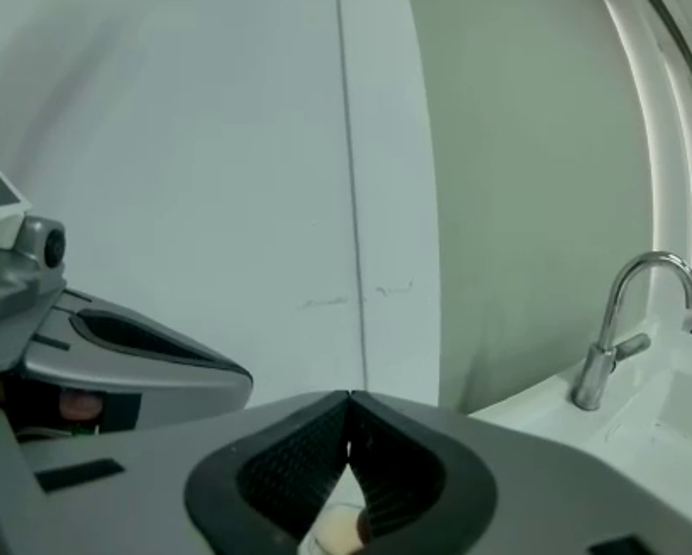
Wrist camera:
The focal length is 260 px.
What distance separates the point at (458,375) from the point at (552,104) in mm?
I'd say 777 millimeters.
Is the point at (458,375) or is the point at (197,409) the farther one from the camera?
The point at (458,375) is farther.
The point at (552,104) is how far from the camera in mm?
It's roughly 505 millimeters from the lens.
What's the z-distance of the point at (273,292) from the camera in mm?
That's 239 millimeters.
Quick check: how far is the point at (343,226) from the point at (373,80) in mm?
My estimate is 158 millimeters.
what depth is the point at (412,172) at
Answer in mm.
245 millimeters, roughly.
